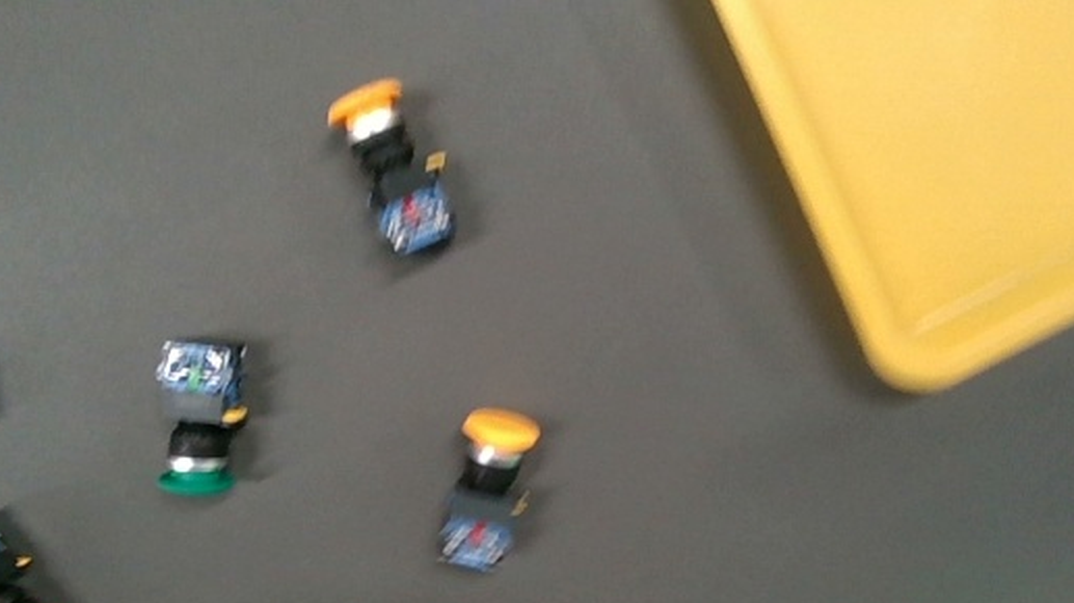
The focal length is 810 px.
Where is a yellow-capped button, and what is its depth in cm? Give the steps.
Pixel: (505, 429)
Edge pixels: (467, 418), (536, 441)
Size in pixels = sqrt((536 - 467)^2 + (441 - 418)^2) = 73 px
Physical size: about 3.8 cm
Depth = focal length * physical size / size in pixels = 810 * 3.8 / 73 = 42.2 cm
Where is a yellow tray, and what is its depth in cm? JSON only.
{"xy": [952, 59], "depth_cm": 40.7}
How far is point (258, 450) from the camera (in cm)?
44.2
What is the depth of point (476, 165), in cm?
41.6
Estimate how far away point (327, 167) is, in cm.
41.5
